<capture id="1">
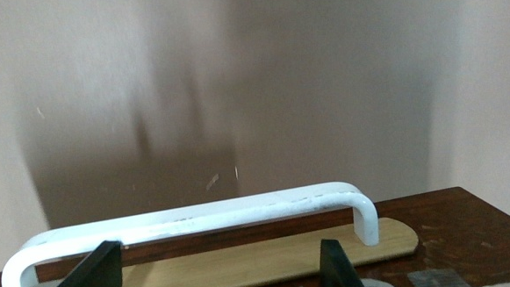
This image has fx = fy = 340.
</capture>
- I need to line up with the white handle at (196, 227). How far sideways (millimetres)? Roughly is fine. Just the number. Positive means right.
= -11
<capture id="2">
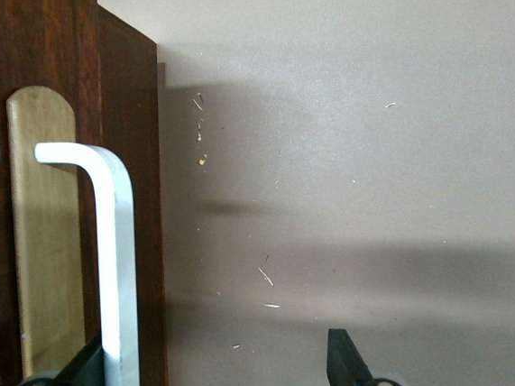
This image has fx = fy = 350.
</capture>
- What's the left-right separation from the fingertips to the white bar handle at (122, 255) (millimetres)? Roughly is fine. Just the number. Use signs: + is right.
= -34
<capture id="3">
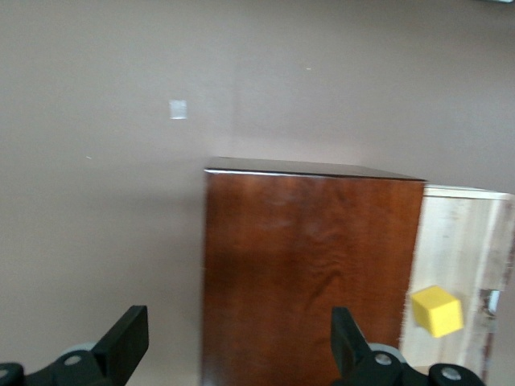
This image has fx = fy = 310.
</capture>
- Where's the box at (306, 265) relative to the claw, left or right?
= right
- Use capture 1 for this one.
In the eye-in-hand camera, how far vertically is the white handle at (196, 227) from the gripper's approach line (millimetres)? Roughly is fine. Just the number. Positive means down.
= -15
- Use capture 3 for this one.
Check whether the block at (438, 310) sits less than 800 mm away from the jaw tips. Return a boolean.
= true
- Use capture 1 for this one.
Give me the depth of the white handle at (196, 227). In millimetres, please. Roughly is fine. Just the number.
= 152
